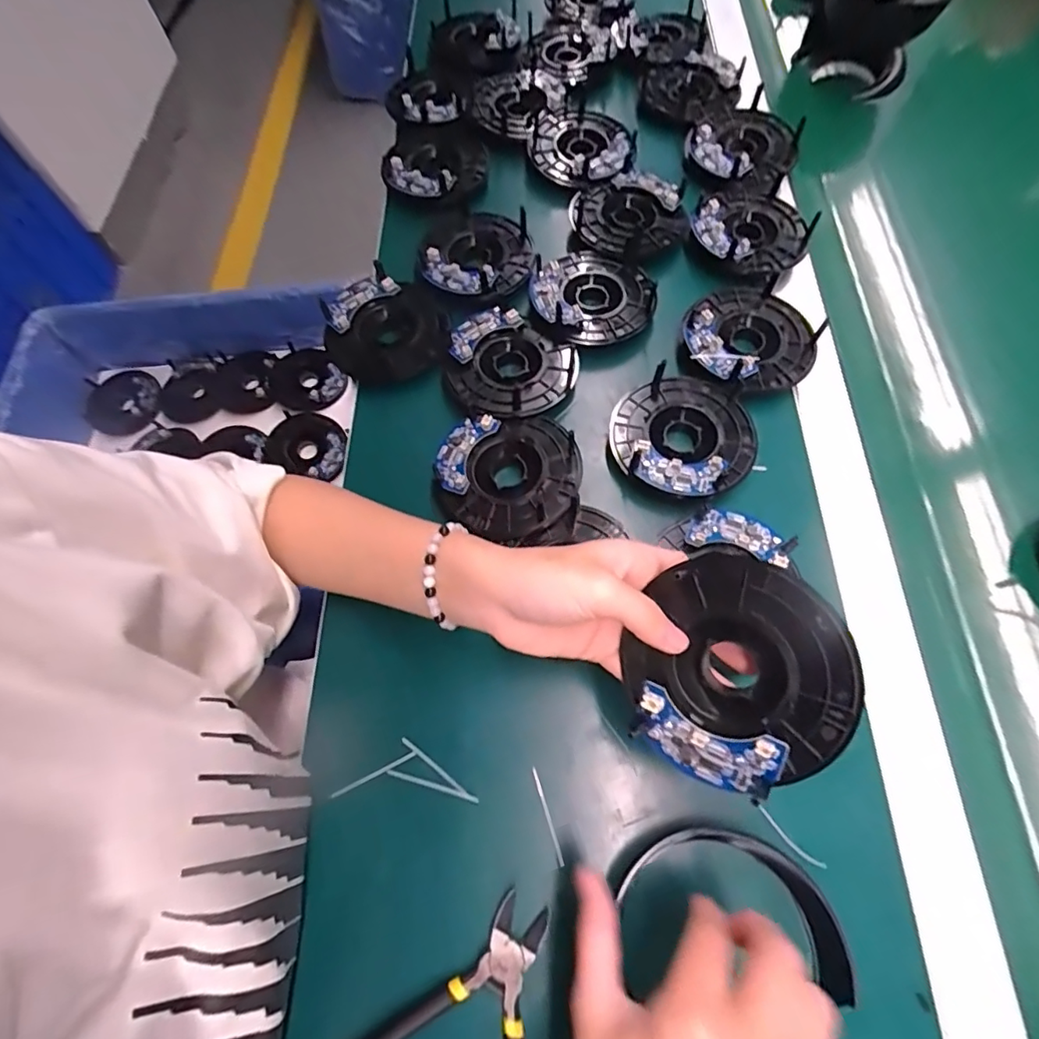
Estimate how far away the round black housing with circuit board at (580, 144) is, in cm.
51.2
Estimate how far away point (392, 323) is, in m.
0.426
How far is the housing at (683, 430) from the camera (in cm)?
38.3
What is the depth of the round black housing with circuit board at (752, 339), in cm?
41.5
